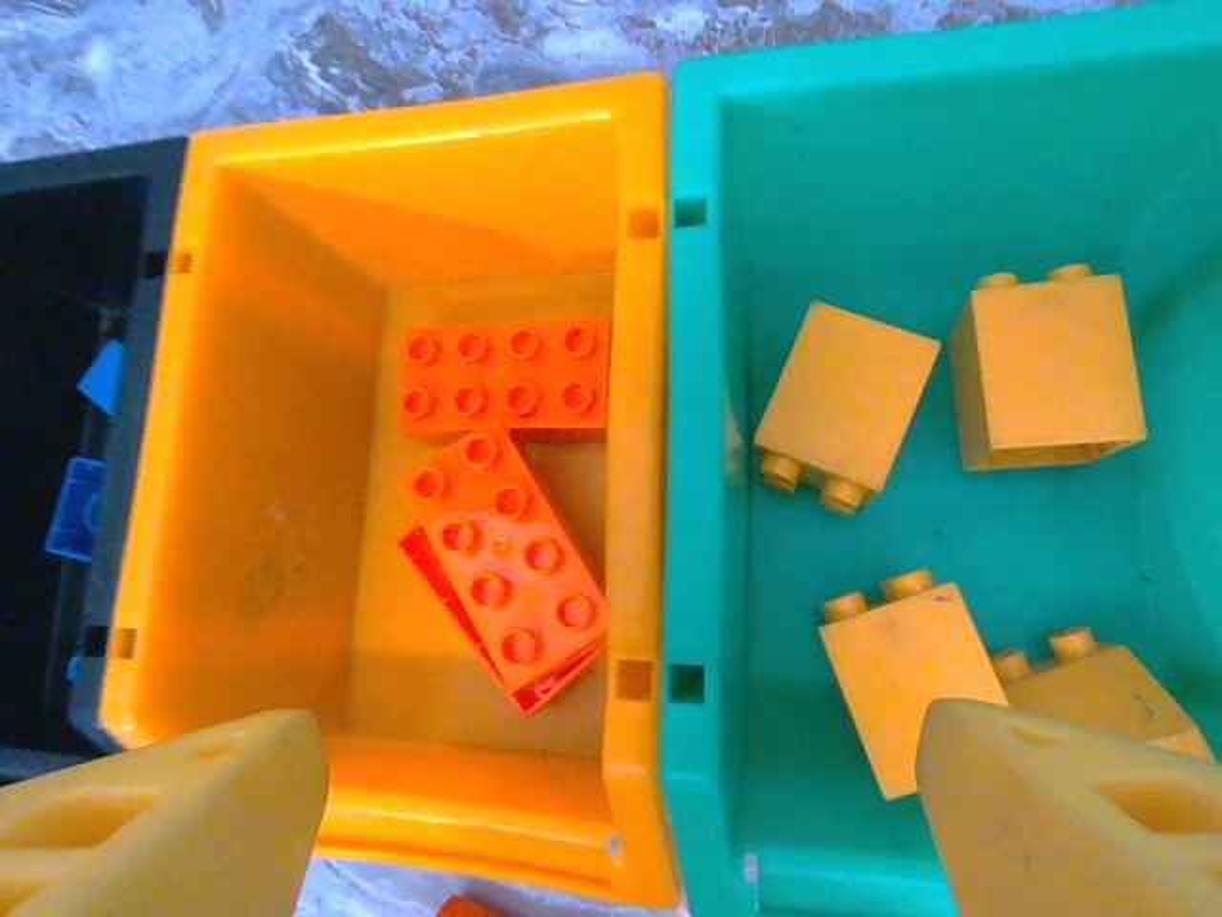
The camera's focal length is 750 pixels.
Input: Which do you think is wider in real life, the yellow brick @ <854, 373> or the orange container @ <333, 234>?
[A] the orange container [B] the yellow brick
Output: [A] the orange container
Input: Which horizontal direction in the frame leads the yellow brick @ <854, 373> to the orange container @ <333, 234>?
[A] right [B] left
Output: [B] left
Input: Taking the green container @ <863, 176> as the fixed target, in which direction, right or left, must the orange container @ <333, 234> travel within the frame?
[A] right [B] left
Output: [A] right
